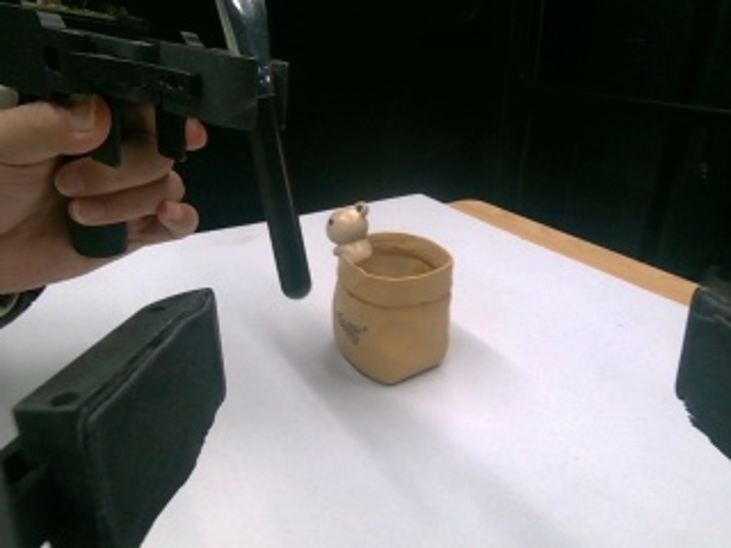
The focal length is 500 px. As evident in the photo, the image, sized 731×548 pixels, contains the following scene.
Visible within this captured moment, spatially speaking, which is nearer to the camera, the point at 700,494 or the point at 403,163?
the point at 700,494

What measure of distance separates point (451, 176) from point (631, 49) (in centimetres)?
58.9

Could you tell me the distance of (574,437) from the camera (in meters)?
0.275

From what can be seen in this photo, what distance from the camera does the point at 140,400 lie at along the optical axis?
6.2cm

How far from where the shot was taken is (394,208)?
0.657m

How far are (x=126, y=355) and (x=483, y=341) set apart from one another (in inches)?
12.98

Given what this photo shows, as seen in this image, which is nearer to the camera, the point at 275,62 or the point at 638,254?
the point at 275,62

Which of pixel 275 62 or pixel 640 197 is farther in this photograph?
pixel 640 197

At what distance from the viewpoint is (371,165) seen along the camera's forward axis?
4.189 feet

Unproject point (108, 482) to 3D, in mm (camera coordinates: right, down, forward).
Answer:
(-28, 23, 57)

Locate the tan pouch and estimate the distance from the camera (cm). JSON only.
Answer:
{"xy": [391, 307], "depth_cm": 29.6}

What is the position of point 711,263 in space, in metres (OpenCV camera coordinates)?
(1.287, -0.038, 1.743)

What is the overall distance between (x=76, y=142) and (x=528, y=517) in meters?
0.254

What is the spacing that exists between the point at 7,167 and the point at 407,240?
22.3 cm

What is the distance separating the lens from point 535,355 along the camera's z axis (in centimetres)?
35.0

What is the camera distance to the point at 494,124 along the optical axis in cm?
144.2

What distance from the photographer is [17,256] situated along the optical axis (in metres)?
0.260

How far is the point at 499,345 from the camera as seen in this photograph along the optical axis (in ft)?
1.183
